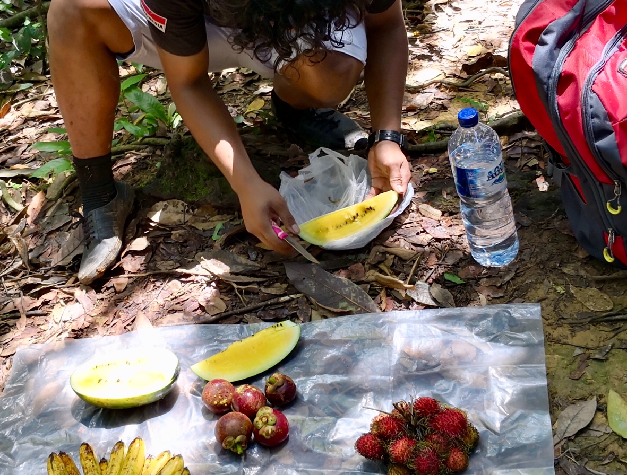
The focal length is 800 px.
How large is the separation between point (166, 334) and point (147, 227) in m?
0.71

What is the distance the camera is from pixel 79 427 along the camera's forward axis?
2.41 metres

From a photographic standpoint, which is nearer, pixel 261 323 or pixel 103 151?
pixel 261 323

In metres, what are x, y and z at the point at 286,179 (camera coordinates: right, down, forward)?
(-0.10, -0.22, 3.12)

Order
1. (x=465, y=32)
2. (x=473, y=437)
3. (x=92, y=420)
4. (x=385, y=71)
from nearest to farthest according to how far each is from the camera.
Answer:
1. (x=473, y=437)
2. (x=92, y=420)
3. (x=385, y=71)
4. (x=465, y=32)

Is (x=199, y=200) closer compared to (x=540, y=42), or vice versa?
(x=540, y=42)

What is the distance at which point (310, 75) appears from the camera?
2.95 metres

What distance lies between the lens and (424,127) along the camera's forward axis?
3.37 m

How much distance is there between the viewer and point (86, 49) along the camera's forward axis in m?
3.01

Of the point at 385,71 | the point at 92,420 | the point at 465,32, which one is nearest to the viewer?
the point at 92,420

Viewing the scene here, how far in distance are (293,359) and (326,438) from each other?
1.08 ft

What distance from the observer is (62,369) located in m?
2.62

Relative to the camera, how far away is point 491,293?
259cm

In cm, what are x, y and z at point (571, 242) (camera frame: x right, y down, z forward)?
(86, 1, 268)

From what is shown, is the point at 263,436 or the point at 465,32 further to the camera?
the point at 465,32

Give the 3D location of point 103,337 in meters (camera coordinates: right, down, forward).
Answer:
(-0.71, 0.34, 2.72)

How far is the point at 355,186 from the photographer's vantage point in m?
3.06

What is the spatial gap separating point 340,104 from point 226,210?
67 centimetres

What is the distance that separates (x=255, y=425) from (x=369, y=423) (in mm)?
314

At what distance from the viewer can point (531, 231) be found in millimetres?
2761

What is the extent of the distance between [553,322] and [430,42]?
1939 millimetres

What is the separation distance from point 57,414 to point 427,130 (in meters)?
1.81

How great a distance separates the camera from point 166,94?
4019mm
